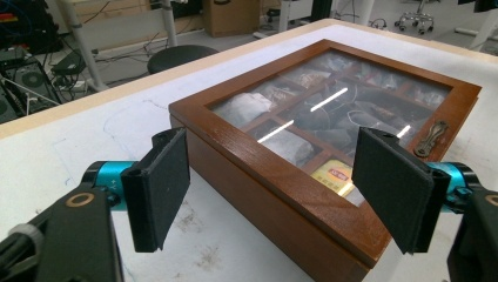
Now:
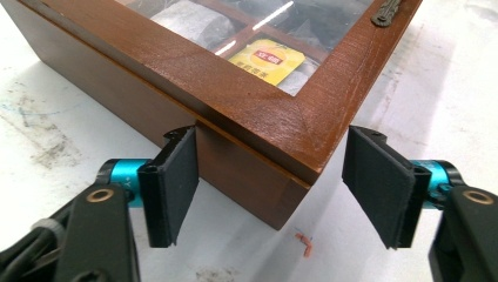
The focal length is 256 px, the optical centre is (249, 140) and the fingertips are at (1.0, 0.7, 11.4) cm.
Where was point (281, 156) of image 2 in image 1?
[350, 246]
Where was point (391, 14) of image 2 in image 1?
[429, 148]
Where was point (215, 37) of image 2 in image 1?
[302, 157]
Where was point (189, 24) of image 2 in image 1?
[286, 147]
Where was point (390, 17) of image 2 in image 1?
[428, 149]
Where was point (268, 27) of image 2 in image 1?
[338, 152]
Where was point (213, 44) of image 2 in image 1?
[301, 162]
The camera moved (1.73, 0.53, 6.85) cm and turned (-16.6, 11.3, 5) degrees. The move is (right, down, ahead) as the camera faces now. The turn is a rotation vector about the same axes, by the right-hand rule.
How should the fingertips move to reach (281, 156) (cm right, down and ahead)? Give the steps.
Same point in image 1: (350, 246)
Lens distortion: small, but the parallax is too slight for a reliable depth
Estimated depth ≈ 8.2 cm
Right of the camera = (x - centre x) * depth / focal length = (281 - 249) * 8.2 / 256 = 1.0 cm
Down from the camera = (y - centre y) * depth / focal length = (156 - 140) * 8.2 / 256 = 0.5 cm
Offset = (right, down, depth) - fingertips = (1.0, 0.5, 8.2) - (1.0, 0.7, 11.4) = (0.0, -0.2, -3.2) cm
Would the fingertips close on that exact spot? maybe
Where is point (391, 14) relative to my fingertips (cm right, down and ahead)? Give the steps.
Same point in image 1: (429, 148)
Lens distortion: small
Without the rotation = (429, 148) rotated by (16.6, -11.3, -5) degrees = (364, 63)
Disparity in y = 63 - 14 = 49 px
Pixels from centre = 63 - 140 = -77 px
Depth = (focal length * move down - pixels from centre * move ahead) / disparity = (256 * 0.53 - (-77) * 6.85) / 49 = (135.68 - (-527.45)) / 49 = 663.13 / 49 = 13.5 cm
Right of the camera = (x - centre x) * depth / focal length = (391 - 249) * 13.5 / 256 = 7.5 cm
Down from the camera = (y - centre y) * depth / focal length = (14 - 140) * 13.5 / 256 = -6.6 cm
Offset = (right, down, depth) - fingertips = (7.5, -6.6, 13.5) - (1.0, 0.7, 11.4) = (6.5, -7.3, 2.1) cm
Would the fingertips close on that exact spot? no
